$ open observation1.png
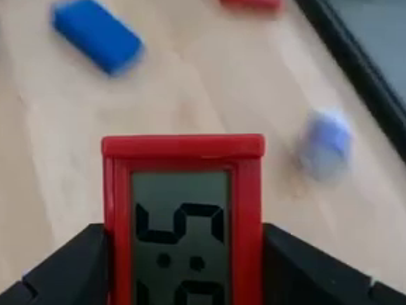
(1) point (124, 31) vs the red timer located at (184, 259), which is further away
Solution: point (124, 31)
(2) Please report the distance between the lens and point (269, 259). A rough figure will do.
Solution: approximately 9 centimetres
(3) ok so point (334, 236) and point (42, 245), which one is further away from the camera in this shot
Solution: point (334, 236)
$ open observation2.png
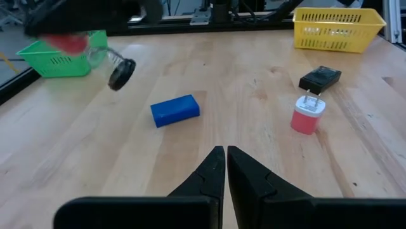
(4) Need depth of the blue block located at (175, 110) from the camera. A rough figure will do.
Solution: approximately 27 centimetres
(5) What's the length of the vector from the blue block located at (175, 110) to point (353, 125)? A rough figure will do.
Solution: approximately 23 centimetres
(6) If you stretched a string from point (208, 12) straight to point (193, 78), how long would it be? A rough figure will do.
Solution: approximately 34 centimetres
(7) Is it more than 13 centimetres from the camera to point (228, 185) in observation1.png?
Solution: no
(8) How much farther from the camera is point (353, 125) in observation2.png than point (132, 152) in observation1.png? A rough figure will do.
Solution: 16 centimetres
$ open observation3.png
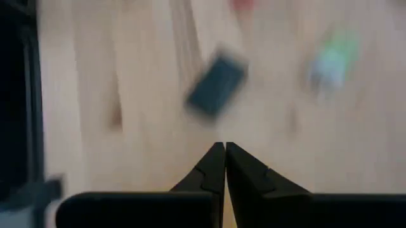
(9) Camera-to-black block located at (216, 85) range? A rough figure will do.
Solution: approximately 19 centimetres
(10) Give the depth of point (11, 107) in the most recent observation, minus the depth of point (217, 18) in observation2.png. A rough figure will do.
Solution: -30 centimetres
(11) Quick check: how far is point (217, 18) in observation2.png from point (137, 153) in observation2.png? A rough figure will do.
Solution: approximately 44 centimetres
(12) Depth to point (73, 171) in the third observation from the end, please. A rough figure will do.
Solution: approximately 26 centimetres
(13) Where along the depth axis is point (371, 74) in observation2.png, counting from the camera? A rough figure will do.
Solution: approximately 34 centimetres
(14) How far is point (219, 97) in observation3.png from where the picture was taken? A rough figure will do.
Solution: approximately 19 centimetres
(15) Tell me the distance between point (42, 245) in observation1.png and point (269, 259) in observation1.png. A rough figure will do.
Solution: approximately 17 centimetres
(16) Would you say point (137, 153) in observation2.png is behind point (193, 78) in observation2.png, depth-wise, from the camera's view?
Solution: no
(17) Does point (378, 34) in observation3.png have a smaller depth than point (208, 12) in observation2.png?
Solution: yes
